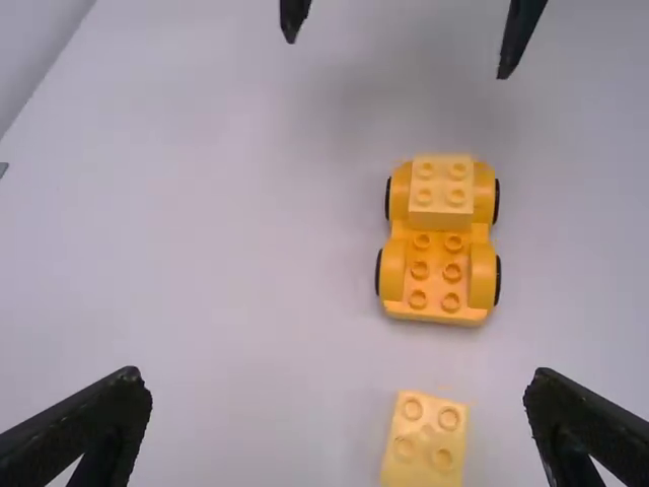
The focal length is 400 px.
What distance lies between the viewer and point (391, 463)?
0.549 ft

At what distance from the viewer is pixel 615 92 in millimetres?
257

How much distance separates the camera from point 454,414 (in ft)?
0.563

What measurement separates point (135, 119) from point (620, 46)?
38.0cm

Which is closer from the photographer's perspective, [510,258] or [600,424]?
[600,424]

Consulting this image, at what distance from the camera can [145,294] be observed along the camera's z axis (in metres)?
0.256

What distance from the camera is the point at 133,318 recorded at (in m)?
0.249

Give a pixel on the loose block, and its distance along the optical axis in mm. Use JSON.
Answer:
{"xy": [426, 440], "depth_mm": 168}

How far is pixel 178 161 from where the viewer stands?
1.007 ft

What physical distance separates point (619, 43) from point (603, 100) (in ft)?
0.186

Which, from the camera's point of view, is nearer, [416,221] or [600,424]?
[600,424]

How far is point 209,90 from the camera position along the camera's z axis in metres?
0.340

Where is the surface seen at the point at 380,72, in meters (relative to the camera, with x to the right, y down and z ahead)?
(0.037, -0.137, 0.308)

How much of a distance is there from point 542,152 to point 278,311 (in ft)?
0.625

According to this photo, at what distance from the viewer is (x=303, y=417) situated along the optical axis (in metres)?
0.202

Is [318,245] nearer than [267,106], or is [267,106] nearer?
[318,245]

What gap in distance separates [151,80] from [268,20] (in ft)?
0.402

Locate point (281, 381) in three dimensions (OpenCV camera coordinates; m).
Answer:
(-0.028, 0.072, 0.213)
